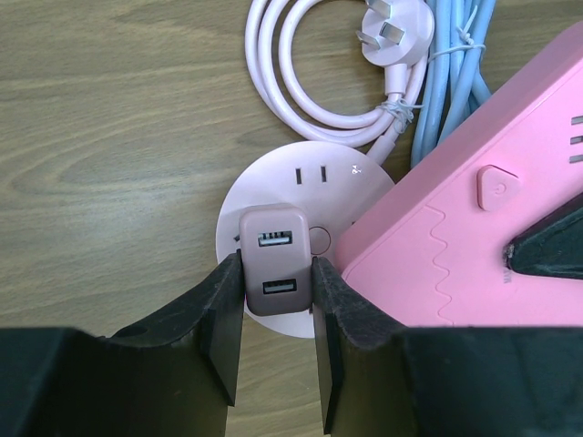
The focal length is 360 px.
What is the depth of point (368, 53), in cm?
19.7
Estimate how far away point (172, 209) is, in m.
0.195
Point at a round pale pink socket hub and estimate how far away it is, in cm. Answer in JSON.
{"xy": [301, 182], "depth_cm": 18.8}
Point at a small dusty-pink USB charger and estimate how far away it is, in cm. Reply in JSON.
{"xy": [274, 264], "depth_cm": 14.1}
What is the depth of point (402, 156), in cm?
21.3
